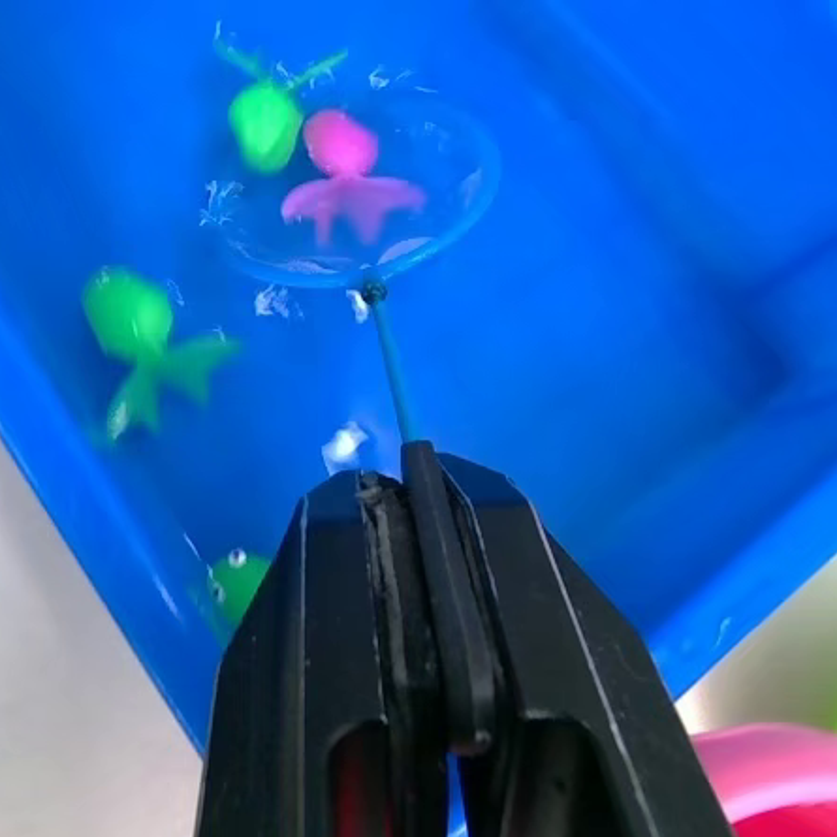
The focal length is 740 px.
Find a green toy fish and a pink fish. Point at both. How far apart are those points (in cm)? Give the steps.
Green toy fish: pixel (128, 311), depth ≈ 16.3 cm
Pink fish: pixel (341, 145), depth ≈ 17.9 cm
Offset across the image ≈ 6.4 cm
Depth offset = 17.9 - 16.3 = 1.6 cm
Straight-line distance = sqrt(offset across the image^2 + depth offset^2) = sqrt(6.4^2 + 1.6^2) = 6.6 cm
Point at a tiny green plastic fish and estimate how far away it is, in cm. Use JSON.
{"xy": [266, 117], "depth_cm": 17.5}
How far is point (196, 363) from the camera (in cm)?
17.0
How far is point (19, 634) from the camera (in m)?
0.162
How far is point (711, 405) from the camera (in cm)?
19.1
